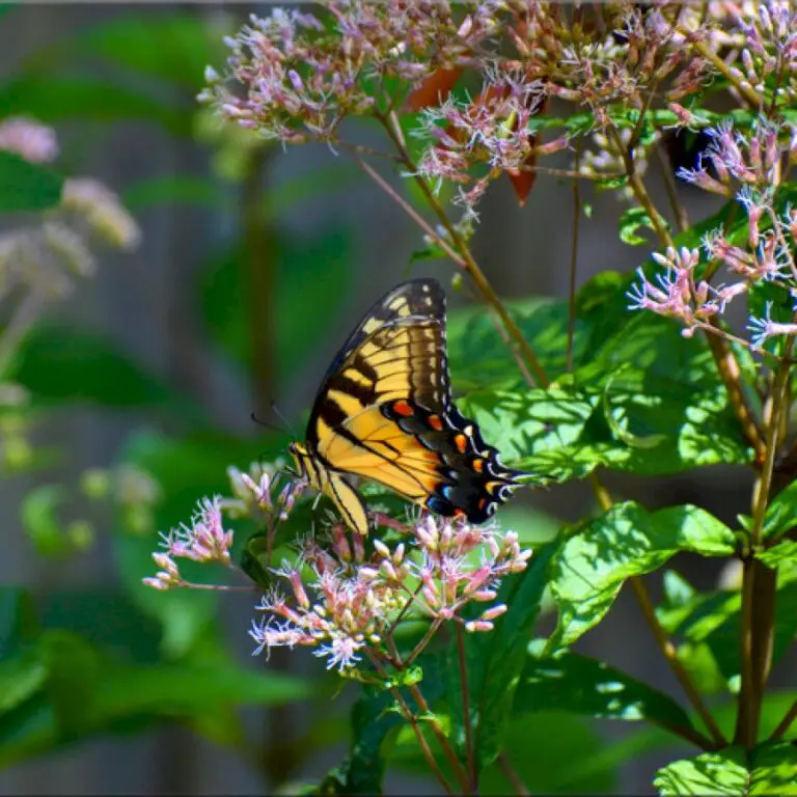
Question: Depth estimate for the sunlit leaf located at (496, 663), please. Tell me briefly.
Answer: The camera sees the sunlit leaf located at (496, 663) at a depth of 40.1 cm.

